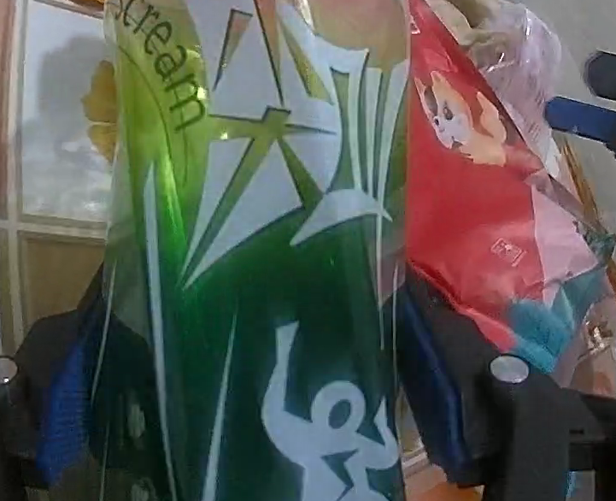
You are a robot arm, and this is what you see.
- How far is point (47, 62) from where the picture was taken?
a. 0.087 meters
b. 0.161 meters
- b.
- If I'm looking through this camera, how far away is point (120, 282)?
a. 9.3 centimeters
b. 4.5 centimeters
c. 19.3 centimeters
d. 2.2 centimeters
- a.
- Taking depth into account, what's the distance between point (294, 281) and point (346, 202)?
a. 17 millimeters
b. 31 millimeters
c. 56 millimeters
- a.
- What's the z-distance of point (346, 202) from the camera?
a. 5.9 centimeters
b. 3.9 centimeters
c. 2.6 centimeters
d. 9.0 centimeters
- d.
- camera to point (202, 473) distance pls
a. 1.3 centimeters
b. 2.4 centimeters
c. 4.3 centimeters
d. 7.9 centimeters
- d.
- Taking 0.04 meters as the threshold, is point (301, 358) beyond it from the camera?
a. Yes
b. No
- a.
